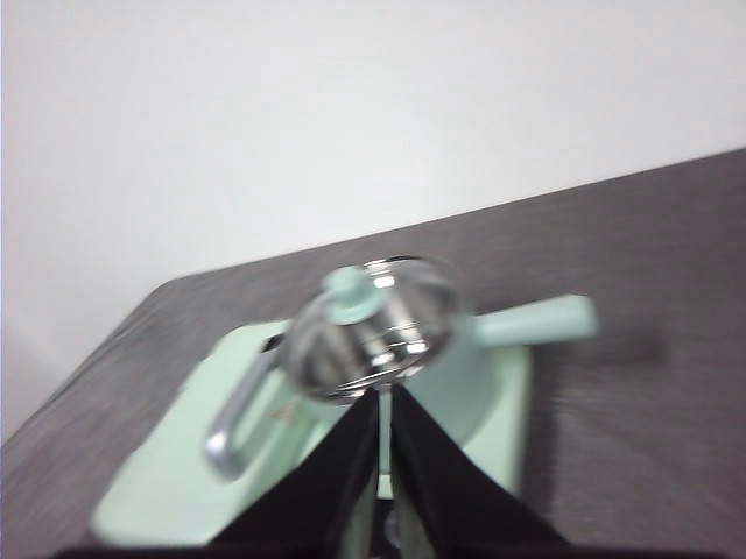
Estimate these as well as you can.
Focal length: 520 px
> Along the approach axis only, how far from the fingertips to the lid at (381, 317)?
roughly 0.261 meters
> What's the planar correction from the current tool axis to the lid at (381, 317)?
0.001 meters to the left / 0.102 meters down
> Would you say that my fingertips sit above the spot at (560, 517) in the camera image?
yes
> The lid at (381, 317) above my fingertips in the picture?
yes
